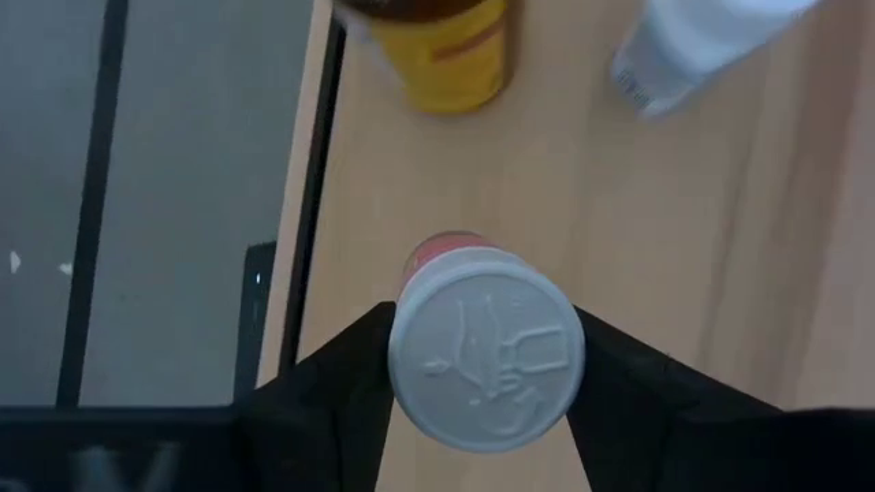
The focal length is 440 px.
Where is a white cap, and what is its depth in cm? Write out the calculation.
Pixel: (487, 332)
Edge pixels: (390, 349), (583, 349)
Span in the image = 583 − 390 = 193 px
Physical span ≈ 3.7 cm
Distance from the camera = focal length × physical span / span in the image = 440 × 3.7 / 193 = 8.4 cm
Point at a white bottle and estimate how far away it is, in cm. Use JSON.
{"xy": [693, 34], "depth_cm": 14.4}
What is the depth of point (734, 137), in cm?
24.3
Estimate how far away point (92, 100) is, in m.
1.221
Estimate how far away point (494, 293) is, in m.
0.084
